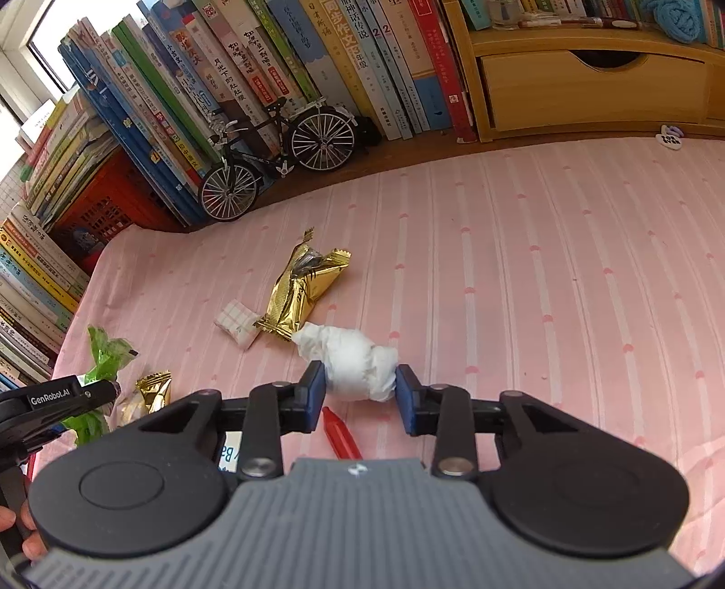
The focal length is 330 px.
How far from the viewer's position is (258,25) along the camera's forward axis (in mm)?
224

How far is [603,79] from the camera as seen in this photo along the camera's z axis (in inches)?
7.14

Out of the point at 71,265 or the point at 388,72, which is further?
the point at 71,265

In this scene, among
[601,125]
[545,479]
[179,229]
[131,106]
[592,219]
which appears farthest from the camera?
[179,229]

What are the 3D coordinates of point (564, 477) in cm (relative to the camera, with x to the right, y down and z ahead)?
(3.8, 3.5, 4.7)

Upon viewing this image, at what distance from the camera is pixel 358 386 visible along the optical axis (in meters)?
0.14

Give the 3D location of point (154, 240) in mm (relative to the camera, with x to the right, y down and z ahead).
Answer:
(-248, -58, 356)

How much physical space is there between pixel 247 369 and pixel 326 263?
9.2cm

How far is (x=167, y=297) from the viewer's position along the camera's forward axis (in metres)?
0.32

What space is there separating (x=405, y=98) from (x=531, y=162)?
133 mm

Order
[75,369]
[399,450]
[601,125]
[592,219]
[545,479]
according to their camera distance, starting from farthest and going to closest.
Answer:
1. [75,369]
2. [601,125]
3. [592,219]
4. [399,450]
5. [545,479]

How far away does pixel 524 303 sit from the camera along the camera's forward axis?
173mm

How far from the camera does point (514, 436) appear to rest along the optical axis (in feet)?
0.22

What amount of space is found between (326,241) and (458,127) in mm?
157

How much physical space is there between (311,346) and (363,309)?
6.5cm

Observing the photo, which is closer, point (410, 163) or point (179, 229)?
point (410, 163)

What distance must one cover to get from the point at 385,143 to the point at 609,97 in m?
0.22

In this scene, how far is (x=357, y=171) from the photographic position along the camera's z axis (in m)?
0.31

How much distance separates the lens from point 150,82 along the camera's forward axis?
24.6 centimetres

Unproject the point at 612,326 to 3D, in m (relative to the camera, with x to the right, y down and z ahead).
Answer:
(0.136, 0.020, 0.143)

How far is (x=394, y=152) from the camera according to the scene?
1.004 ft

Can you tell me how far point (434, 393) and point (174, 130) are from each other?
35.4 cm
